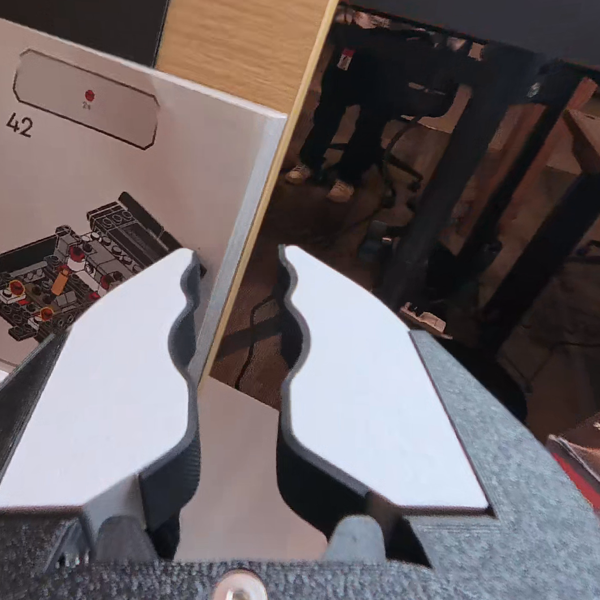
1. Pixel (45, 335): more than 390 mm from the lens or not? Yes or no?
No.
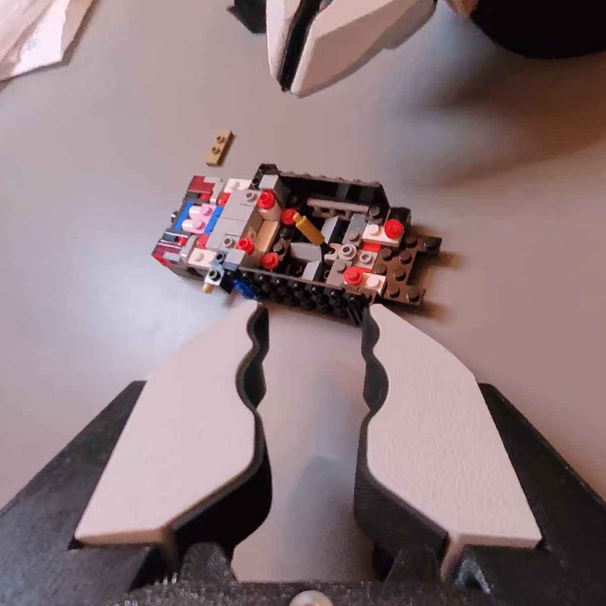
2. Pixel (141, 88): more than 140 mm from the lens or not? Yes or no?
Yes.
